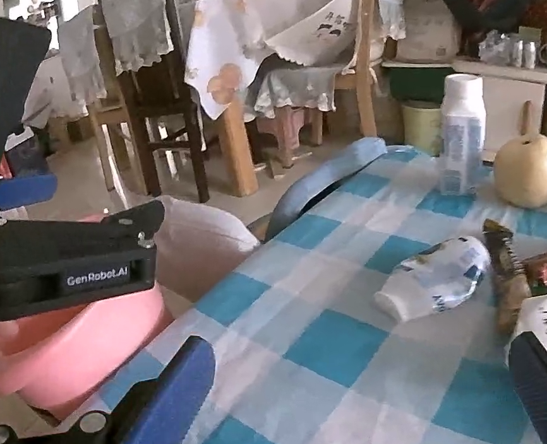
Which sits further from the lens, the point at column 510, row 386 or the point at column 122, row 334?
The point at column 122, row 334 lies farther out.
Which sits further from the lens, the point at column 260, row 85 or the point at column 322, row 294?
The point at column 260, row 85 lies farther out.
Which sits further from the lens, the point at column 533, row 100 or the point at column 335, row 299?
The point at column 533, row 100 lies farther out.
Now find how far the point at column 533, row 100 is from the point at column 322, row 294. Answer in centimeters.
Roughly 120.5 cm in a straight line.
